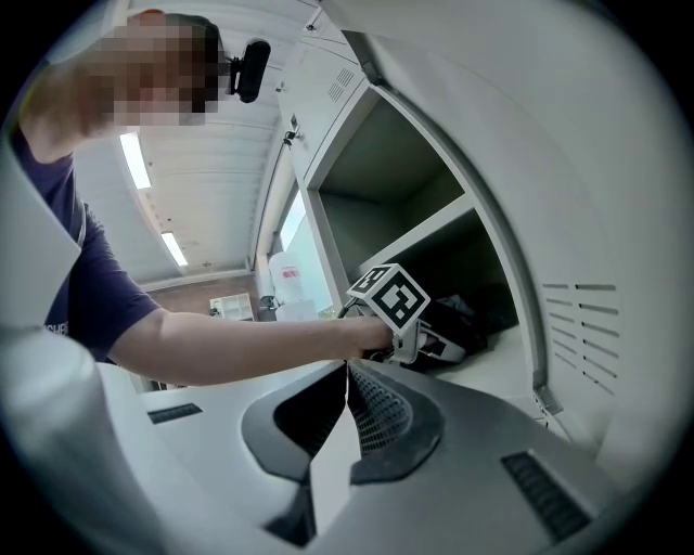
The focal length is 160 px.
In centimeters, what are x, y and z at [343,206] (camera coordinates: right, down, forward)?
(-1.0, -18.4, 40.6)

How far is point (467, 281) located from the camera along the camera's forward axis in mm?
459

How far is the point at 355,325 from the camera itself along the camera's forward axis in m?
0.200

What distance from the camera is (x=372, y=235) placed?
0.427 meters

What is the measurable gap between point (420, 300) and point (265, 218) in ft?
9.810

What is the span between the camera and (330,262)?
0.995ft

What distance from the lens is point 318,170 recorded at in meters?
0.297

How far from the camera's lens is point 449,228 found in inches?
7.67

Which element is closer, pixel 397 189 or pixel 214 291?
pixel 397 189

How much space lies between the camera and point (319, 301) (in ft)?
6.721

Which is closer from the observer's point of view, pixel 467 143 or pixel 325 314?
pixel 467 143

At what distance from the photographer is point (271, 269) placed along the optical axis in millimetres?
1397

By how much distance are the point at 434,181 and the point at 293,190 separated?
2263 millimetres

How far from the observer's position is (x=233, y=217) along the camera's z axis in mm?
2546

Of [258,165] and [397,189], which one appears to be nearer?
[397,189]

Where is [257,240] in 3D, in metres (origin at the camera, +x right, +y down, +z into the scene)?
(-1.868, -0.774, 3.133)

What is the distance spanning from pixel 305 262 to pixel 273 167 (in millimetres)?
1360

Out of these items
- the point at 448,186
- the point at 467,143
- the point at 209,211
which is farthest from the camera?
the point at 209,211

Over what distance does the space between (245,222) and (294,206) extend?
4.156 feet

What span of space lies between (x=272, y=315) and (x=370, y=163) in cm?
242.9

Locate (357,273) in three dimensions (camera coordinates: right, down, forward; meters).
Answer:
(0.020, -0.007, 0.320)

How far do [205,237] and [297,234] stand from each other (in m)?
2.147

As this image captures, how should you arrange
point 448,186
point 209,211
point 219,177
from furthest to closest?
point 209,211
point 219,177
point 448,186
